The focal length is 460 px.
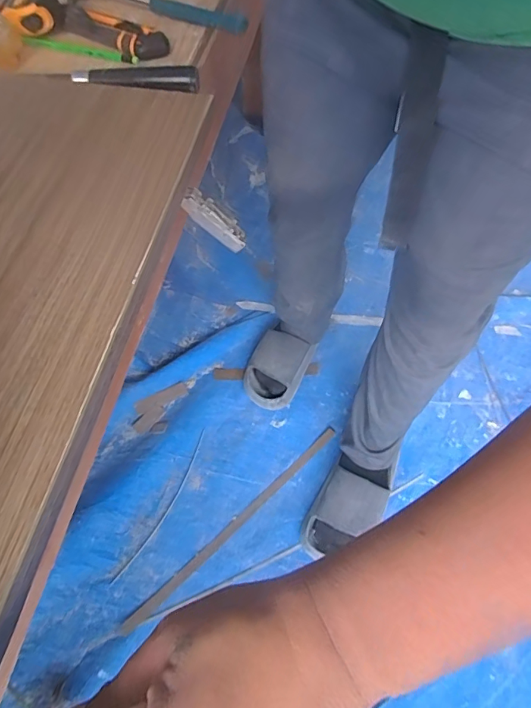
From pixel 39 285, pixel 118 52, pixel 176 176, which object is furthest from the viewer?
pixel 118 52

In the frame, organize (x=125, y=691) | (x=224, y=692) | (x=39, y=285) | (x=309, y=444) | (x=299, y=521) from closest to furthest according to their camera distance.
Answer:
1. (x=224, y=692)
2. (x=125, y=691)
3. (x=39, y=285)
4. (x=299, y=521)
5. (x=309, y=444)

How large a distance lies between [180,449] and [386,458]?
39.1 centimetres

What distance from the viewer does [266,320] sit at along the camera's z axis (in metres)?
1.08

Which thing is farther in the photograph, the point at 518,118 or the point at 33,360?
the point at 518,118

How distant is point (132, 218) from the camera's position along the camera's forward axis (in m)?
0.33

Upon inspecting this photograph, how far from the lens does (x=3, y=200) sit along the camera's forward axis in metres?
0.34

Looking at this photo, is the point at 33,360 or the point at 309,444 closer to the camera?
the point at 33,360

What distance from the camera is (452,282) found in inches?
19.31

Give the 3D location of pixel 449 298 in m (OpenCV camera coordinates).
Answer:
(0.203, -0.061, 0.509)

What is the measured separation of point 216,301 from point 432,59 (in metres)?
0.78

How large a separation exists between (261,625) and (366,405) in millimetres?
614

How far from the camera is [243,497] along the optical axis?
863 millimetres

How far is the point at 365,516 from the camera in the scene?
0.80 m

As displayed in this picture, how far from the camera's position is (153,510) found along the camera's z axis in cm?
84.9

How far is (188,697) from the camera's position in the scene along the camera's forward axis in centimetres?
16.1

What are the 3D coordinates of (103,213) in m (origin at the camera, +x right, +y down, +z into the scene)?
(-0.118, -0.103, 0.336)

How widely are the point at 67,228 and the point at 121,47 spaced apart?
30.7 cm

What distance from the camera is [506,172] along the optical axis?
0.41 metres

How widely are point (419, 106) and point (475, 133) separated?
55 mm

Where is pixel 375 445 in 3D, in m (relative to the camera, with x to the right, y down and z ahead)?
(0.184, 0.153, 0.773)

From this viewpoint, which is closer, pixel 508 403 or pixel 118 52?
pixel 118 52

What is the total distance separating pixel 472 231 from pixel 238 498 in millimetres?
622
